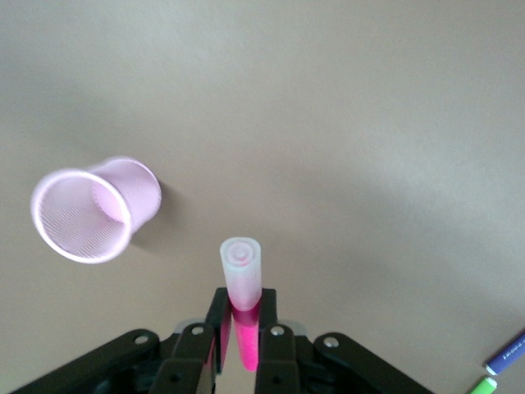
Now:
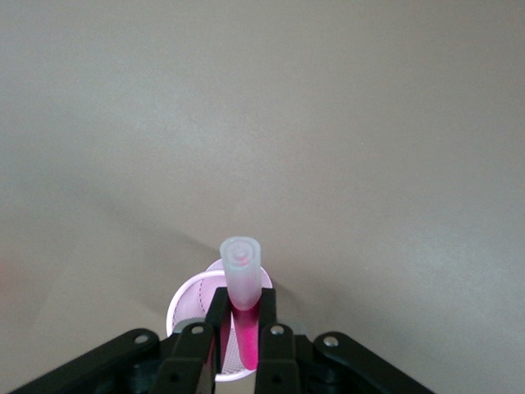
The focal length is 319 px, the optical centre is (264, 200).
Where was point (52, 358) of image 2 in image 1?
out of view
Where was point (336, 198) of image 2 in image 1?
[215, 102]
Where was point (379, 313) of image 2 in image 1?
[257, 209]
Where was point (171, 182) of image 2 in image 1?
[51, 86]
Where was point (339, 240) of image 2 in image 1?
[219, 144]
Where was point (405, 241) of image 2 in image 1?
[282, 145]
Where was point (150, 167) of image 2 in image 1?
[26, 68]
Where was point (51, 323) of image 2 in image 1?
out of view
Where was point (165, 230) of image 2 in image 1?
[54, 134]
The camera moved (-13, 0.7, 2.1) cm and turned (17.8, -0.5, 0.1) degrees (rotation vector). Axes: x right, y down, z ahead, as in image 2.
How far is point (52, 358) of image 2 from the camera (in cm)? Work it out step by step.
Same point in image 1: out of view, so can't triangulate
Estimated depth: about 35.1 cm
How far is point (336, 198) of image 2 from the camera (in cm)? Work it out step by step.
Same point in image 1: (215, 102)
Lens distortion: small
Corrected for the turn = (215, 102) rotated by (-17.8, 0.5, -0.1) degrees = (220, 204)
Shift in x = 220 - 336 = -116 px
Pixels from centre = 220 - 264 = -44 px
Depth = (focal length * move right - pixels from centre * move ahead) / shift = (319 * (-13) - (-44) * 2.1) / (-116) = (-4147 - (-92.4)) / (-116) = -4054.6 / (-116) = 35.0 cm
